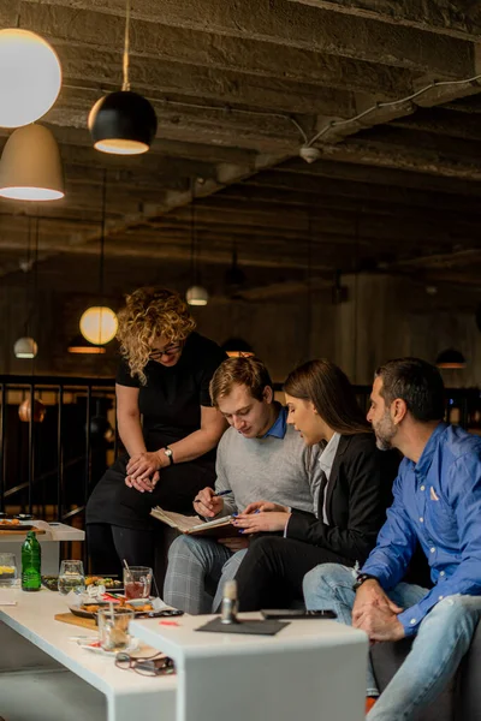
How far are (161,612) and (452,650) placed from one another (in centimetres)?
80

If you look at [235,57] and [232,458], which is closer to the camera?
[232,458]

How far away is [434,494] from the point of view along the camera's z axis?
3.41 metres

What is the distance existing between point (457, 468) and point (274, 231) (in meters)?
8.83

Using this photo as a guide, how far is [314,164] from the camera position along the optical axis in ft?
27.3

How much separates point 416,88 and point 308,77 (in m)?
0.73

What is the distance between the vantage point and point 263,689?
2338 millimetres

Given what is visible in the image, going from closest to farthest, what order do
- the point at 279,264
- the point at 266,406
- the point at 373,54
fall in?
the point at 266,406 → the point at 373,54 → the point at 279,264

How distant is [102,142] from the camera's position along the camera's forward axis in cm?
386

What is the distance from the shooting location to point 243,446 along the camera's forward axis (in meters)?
4.41

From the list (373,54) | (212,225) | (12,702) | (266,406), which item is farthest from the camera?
(212,225)

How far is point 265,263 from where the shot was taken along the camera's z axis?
13930mm

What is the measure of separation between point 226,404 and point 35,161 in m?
1.26

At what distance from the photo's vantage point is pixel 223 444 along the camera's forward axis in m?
4.55

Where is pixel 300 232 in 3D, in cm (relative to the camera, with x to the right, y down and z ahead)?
(64, -139, 1190)

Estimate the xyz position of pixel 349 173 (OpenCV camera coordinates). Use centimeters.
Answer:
(84, -144, 846)

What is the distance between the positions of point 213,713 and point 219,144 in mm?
5814

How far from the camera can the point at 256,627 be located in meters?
2.43

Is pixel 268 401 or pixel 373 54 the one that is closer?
pixel 268 401

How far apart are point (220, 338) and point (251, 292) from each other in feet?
3.11

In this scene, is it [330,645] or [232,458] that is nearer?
[330,645]

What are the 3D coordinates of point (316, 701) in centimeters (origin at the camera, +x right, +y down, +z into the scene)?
(17, 74, 239)

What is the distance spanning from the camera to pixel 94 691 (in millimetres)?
3682
